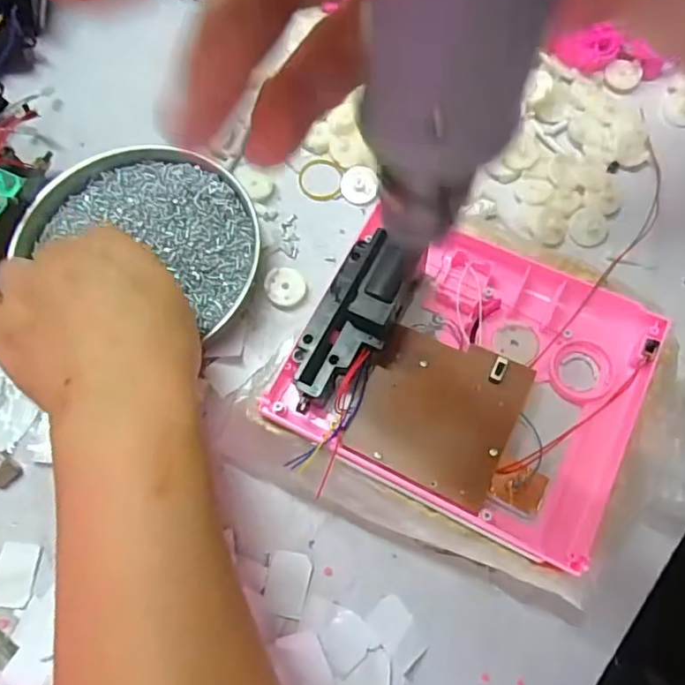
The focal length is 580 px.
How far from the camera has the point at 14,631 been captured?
0.939 ft

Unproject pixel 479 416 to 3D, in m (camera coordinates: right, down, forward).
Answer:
(0.066, 0.036, 0.275)

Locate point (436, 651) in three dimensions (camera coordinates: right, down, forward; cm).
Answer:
(4.6, 14.9, 27.8)

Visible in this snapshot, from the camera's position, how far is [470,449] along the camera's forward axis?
271 millimetres

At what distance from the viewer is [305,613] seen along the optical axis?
0.282 meters

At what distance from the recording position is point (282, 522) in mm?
301

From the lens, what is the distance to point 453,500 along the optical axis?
0.856ft

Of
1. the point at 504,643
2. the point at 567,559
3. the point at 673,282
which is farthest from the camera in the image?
the point at 673,282

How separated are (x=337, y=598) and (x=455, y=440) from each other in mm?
99

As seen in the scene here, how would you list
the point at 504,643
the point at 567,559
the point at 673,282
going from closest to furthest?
the point at 567,559 < the point at 504,643 < the point at 673,282

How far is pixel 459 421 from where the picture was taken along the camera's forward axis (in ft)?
0.904

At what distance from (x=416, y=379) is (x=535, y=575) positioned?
103 mm

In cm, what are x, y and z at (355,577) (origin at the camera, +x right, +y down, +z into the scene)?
(0.7, 11.8, 29.1)

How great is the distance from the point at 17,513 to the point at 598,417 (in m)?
0.296

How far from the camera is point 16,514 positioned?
11.98 inches

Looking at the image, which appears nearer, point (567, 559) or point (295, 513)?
point (567, 559)

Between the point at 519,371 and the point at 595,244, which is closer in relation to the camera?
the point at 519,371

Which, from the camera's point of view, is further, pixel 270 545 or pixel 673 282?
pixel 673 282

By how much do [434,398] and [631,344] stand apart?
0.104 meters

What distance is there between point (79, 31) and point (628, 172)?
0.382m

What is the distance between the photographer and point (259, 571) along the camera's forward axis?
0.957 ft

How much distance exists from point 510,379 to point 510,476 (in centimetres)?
4.6

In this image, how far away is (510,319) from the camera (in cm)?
29.7
